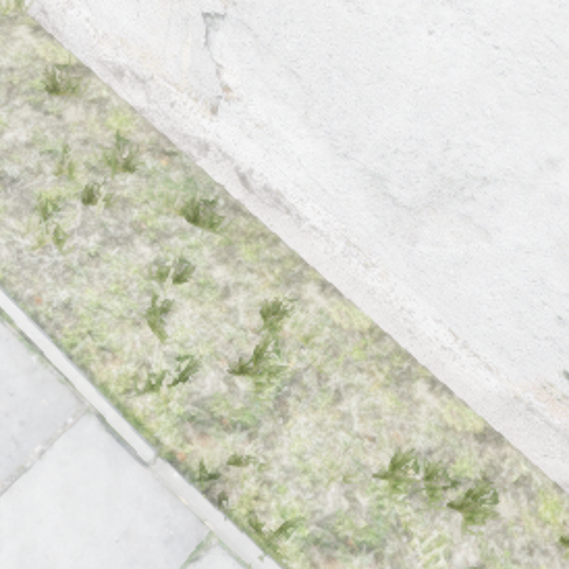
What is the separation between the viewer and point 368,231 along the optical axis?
429 cm

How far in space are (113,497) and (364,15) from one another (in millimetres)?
2888

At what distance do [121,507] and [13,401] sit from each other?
85 centimetres

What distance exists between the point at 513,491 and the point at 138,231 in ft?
9.93

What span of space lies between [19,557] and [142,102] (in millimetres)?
3068

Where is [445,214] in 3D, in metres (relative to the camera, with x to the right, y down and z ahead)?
(0.90, -0.42, 3.83)

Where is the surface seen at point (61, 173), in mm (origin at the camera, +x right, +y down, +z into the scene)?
(-1558, -784, 4442)

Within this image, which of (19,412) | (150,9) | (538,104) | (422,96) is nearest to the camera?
(538,104)

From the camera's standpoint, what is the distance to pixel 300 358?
455 centimetres

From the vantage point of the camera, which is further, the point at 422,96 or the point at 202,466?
the point at 202,466

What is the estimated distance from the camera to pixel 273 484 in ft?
13.6

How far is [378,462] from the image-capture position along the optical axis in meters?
4.45

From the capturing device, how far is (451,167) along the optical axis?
3578mm

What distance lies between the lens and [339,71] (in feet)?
11.7

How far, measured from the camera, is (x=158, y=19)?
4126 millimetres

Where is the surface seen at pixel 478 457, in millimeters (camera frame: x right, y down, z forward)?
(1265, 1111, 4719)

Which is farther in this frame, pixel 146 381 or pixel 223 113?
pixel 223 113

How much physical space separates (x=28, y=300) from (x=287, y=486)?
6.36 ft

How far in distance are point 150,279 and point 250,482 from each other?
1414mm

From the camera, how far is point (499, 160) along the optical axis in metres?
3.38

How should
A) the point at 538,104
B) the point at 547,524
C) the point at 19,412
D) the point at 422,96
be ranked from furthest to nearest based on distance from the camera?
the point at 547,524, the point at 19,412, the point at 422,96, the point at 538,104

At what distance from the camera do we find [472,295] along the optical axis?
13.6 feet

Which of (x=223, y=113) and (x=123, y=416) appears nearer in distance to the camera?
(x=123, y=416)
